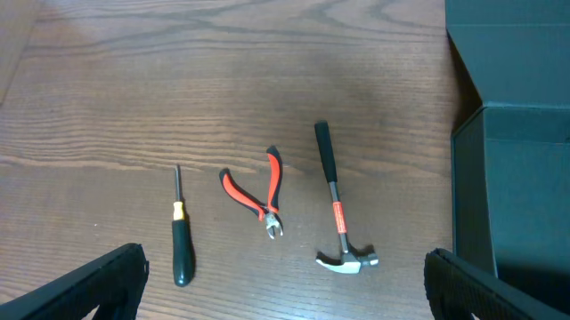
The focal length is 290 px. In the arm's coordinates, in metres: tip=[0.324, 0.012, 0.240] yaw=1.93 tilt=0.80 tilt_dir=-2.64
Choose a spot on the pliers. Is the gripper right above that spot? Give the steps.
Pliers: pixel (265, 212)
Spot straight below the gripper: (316, 260)
Error right in the picture ≈ -0.059 m
Error up in the picture ≈ 0.055 m
Picture right, in the arm's axes = (cos(yaw), sin(yaw)) = (cos(1.93), sin(1.93)) = (-0.352, 0.936)
Picture up, in the arm's axes = (-sin(yaw), cos(yaw)) = (-0.936, -0.352)
Move = error right * picture right + error up * picture up = -0.059 * (-0.352, 0.936) + 0.055 * (-0.936, -0.352) = (-0.031, -0.075) m
New position = tip + move = (0.324, 0.012) + (-0.031, -0.075) = (0.293, -0.063) m
Distance to move = sqrt((-0.031)^2 + (-0.075)^2) = 0.081 m
Lined up (within 0.02 m)? 0.081 >= 0.02, so no
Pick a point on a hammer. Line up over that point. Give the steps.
Hammer: pixel (354, 259)
Spot straight below the gripper: (316, 260)
Error right in the picture ≈ 0.042 m
Error up in the picture ≈ 0.003 m
Picture right, in the arm's axes = (cos(yaw), sin(yaw)) = (cos(1.93), sin(1.93)) = (-0.352, 0.936)
Picture up, in the arm's axes = (-sin(yaw), cos(yaw)) = (-0.936, -0.352)
Move = error right * picture right + error up * picture up = 0.042 * (-0.352, 0.936) + 0.003 * (-0.936, -0.352) = (-0.018, 0.038) m
New position = tip + move = (0.324, 0.012) + (-0.018, 0.038) = (0.306, 0.050) m
Distance to move = sqrt((-0.018)^2 + 0.038^2) = 0.042 m
Lined up before the move (within 0.02 m)? 0.042 >= 0.02, so no
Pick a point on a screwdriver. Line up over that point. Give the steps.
Screwdriver: pixel (183, 254)
Spot straight below the gripper: (316, 260)
Error right in the picture ≈ -0.157 m
Error up in the picture ≈ 0.005 m
Picture right, in the arm's axes = (cos(yaw), sin(yaw)) = (cos(1.93), sin(1.93)) = (-0.352, 0.936)
Picture up, in the arm's axes = (-sin(yaw), cos(yaw)) = (-0.936, -0.352)
Move = error right * picture right + error up * picture up = -0.157 * (-0.352, 0.936) + 0.005 * (-0.936, -0.352) = (0.051, -0.149) m
New position = tip + move = (0.324, 0.012) + (0.051, -0.149) = (0.375, -0.137) m
Distance to move = sqrt(0.051^2 + (-0.149)^2) = 0.157 m
Lined up before the move (within 0.02 m)? 0.157 >= 0.02, so no
